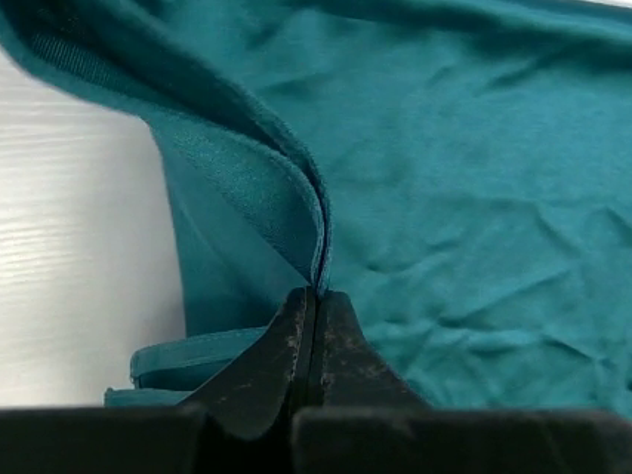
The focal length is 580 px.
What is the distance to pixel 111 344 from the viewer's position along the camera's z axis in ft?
0.86

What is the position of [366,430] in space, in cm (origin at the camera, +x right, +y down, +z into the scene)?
(0.3, 1.1, 3.2)

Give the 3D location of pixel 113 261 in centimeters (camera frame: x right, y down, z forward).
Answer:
(-8.5, 1.0, 24.8)

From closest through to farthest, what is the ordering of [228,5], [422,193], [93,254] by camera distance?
[228,5] → [93,254] → [422,193]

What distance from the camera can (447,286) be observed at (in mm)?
297

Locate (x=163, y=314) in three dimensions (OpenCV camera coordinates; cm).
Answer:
(-6.8, 3.5, 26.3)

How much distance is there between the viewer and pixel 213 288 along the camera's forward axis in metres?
0.25

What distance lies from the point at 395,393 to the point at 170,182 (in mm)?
180

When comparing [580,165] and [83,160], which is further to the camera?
[580,165]

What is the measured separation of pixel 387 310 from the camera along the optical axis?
0.29 m

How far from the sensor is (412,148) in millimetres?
267

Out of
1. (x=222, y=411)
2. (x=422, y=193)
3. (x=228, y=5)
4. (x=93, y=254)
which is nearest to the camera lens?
(x=222, y=411)

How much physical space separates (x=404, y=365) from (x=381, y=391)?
23.6cm

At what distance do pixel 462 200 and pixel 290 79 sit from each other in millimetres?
104

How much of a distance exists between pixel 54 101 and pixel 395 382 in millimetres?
189

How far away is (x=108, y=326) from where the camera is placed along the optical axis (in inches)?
10.16

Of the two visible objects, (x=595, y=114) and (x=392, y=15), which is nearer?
(x=392, y=15)

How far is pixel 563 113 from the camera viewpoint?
28.2cm

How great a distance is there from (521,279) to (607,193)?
65 millimetres

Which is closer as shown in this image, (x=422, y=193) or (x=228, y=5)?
(x=228, y=5)

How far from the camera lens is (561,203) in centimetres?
30.0

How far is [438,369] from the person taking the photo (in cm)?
31.7

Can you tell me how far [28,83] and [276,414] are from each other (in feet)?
0.63
